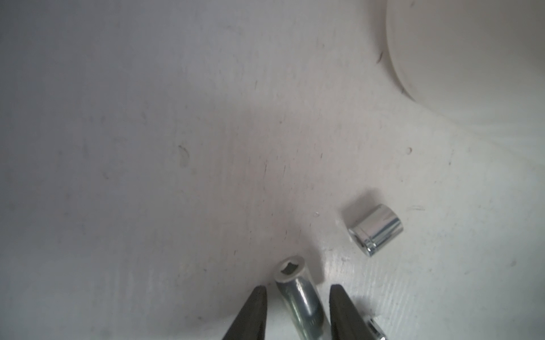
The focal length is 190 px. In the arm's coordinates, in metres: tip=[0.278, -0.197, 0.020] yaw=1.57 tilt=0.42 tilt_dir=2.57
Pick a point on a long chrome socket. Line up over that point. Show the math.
Long chrome socket: pixel (297, 291)
Where the gripper would land: (285, 287)
Gap right in the image ≈ 0.003 m
Gap up in the image ≈ 0.002 m
Image right, in the arm's axes = (cos(yaw), sin(yaw)) = (cos(1.57), sin(1.57)) = (0.001, 1.000)
Image up, in the arm's axes = (-sin(yaw), cos(yaw)) = (-1.000, 0.001)
Move = gap right × image right + gap up × image up = 0.003 × (0.001, 1.000) + 0.002 × (-1.000, 0.001) = (-0.002, 0.003) m
Target = tip + move = (0.278, -0.197) + (-0.002, 0.003) = (0.276, -0.194) m
Distance to move = √((-0.002)² + 0.003²) = 0.004 m
Lined up to begin with (within 0.02 m)? 0.004 < 0.02, so yes
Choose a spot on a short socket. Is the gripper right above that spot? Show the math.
Short socket: pixel (375, 230)
Where the gripper would land: (285, 287)
Gap right in the image ≈ 0.046 m
Gap up in the image ≈ 0.025 m
Image right, in the arm's axes = (cos(yaw), sin(yaw)) = (cos(1.57), sin(1.57)) = (0.001, 1.000)
Image up, in the arm's axes = (-sin(yaw), cos(yaw)) = (-1.000, 0.001)
Move = gap right × image right + gap up × image up = 0.046 × (0.001, 1.000) + 0.025 × (-1.000, 0.001) = (-0.025, 0.046) m
Target = tip + move = (0.278, -0.197) + (-0.025, 0.046) = (0.253, -0.151) m
Distance to move = √((-0.025)² + 0.046²) = 0.052 m
Lined up (within 0.02 m)? 0.052 ≥ 0.02, so no
